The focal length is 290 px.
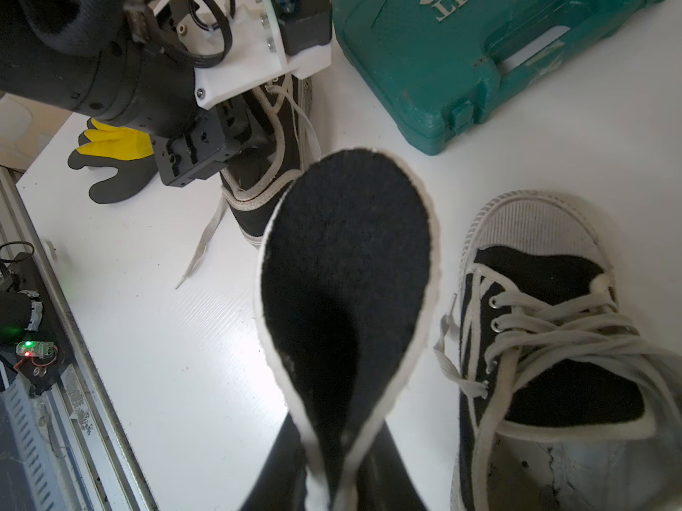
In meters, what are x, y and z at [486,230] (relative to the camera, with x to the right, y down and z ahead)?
(0.107, -0.017, 0.217)

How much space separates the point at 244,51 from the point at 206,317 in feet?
0.792

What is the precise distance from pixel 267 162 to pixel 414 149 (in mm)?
144

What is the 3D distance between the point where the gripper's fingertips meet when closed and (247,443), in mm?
225

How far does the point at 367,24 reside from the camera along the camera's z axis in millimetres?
266

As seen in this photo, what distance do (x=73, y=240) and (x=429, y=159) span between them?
0.481 metres

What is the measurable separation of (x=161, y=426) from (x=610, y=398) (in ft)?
1.206

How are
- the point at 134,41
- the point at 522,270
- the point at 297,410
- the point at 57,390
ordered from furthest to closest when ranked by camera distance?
the point at 57,390 → the point at 522,270 → the point at 134,41 → the point at 297,410

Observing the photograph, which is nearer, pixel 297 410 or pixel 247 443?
pixel 297 410

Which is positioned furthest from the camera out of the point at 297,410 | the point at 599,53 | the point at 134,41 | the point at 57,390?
the point at 57,390

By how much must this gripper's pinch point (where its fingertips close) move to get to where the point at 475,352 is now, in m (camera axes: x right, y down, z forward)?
(0.086, 0.005, 0.083)

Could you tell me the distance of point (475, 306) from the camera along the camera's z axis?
195mm

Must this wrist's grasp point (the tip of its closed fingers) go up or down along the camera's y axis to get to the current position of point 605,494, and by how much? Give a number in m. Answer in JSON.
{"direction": "down", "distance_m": 0.076}

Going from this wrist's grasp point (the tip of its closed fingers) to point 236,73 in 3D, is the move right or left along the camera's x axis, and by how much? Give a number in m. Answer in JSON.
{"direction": "left", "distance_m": 0.060}

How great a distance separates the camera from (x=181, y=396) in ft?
0.969

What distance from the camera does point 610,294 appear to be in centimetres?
18.7

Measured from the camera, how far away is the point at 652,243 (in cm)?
22.6

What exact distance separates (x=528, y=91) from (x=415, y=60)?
0.111 m

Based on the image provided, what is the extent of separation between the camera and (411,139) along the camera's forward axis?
27.3 cm

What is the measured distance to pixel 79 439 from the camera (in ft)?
1.058

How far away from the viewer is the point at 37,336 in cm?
36.3

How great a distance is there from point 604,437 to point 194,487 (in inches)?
12.73

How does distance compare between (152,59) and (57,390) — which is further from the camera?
(57,390)

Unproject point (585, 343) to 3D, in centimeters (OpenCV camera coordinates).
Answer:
(12.0, 4.1, 14.9)

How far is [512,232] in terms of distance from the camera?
211 mm

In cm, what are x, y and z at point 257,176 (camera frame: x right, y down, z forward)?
(-7.0, -6.2, 23.6)

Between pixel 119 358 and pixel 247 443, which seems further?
pixel 119 358
